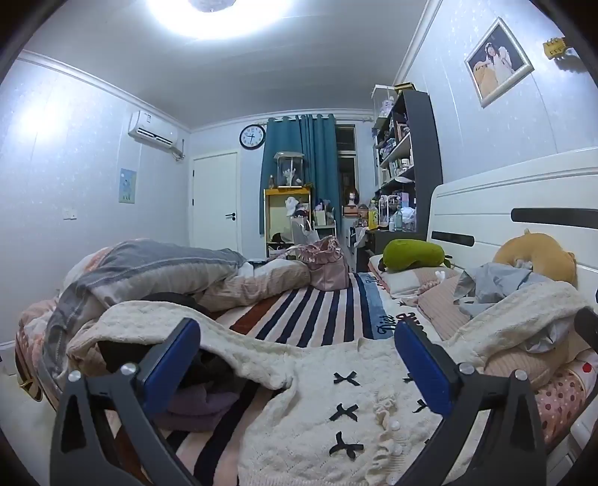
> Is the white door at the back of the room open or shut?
Shut
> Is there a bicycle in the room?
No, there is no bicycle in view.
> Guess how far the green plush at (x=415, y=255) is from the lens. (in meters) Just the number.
1.13
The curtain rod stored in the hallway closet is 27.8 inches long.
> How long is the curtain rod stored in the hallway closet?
27.8 inches
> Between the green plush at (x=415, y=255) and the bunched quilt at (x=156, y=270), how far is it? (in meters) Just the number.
1.18
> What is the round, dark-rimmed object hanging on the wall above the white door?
A wall clock
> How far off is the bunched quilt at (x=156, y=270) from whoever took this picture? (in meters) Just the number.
0.56
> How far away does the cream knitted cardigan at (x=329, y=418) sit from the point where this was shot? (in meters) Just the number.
0.33
